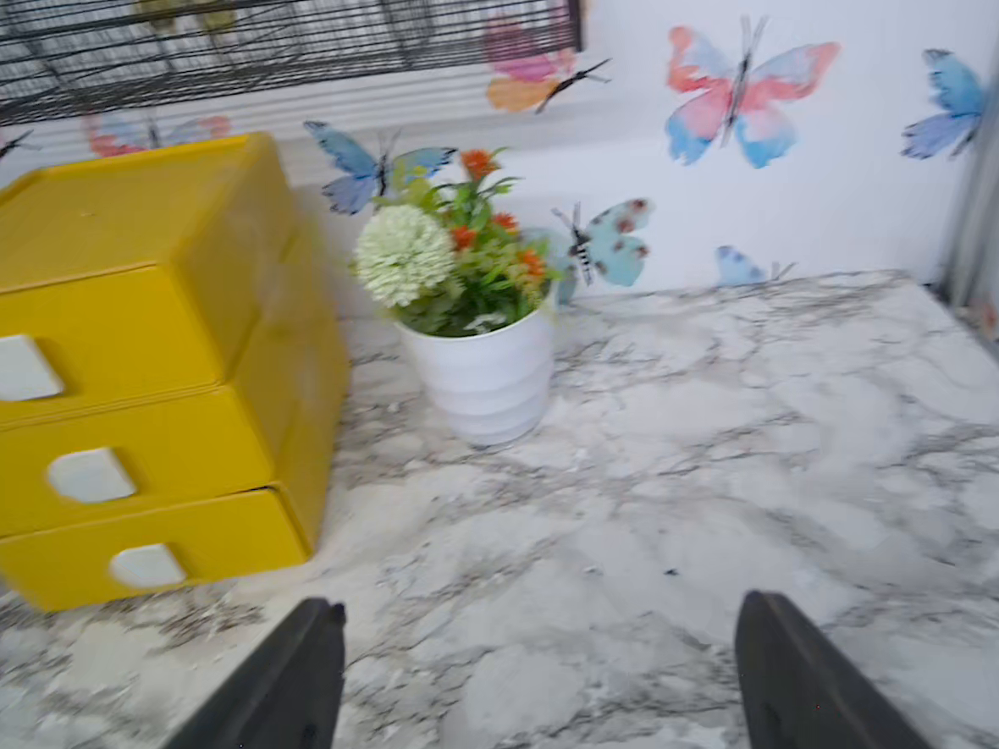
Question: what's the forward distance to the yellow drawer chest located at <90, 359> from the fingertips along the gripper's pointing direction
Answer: ~19.2 cm

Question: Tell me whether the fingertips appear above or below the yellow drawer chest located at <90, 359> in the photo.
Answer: Below

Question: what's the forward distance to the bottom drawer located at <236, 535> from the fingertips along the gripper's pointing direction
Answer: ~20.5 cm

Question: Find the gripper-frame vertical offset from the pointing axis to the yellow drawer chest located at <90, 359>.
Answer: 6.8 cm down

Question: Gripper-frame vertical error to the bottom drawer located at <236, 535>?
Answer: 20.0 cm down

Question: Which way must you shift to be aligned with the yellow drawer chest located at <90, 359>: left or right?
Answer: Left

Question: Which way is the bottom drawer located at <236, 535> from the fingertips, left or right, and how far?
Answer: 19.0 cm to the left

